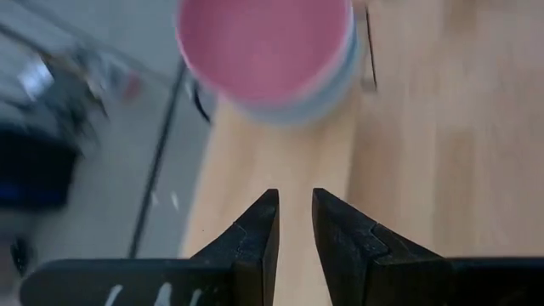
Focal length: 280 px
Query: I'd like to know how much farther pixel (56, 40) is than pixel (118, 201) from where the camera is. [metres]
Result: 0.80 m
Query: How far is pixel (30, 61) from where the picture was taken, in metres?
Result: 2.51 m
Query: What distance separates pixel (56, 40) from pixel (148, 78), in metres?
Result: 1.39 m
Query: Which is closer to the camera if you compare pixel (94, 240) and pixel (216, 69)?
Result: pixel (216, 69)
Query: Estimate the camera's range to pixel (272, 67). [metres]
Result: 0.27 m
Query: In this picture, how far from the camera is pixel (148, 78), in metres?
Result: 2.03 m
